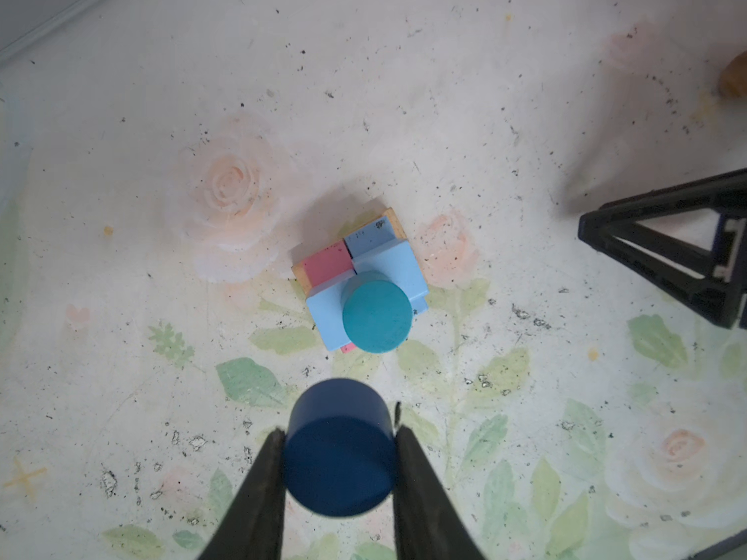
Question: Judging by the image, how wide do you think the navy cylinder located at <340, 442> is? Answer in cm. Answer in JSON.
Answer: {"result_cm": 2.8}

Question: What is the distance between the camera and the navy cylinder located at <340, 442>? Answer in cm. Answer in JSON.
Answer: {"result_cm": 8.3}

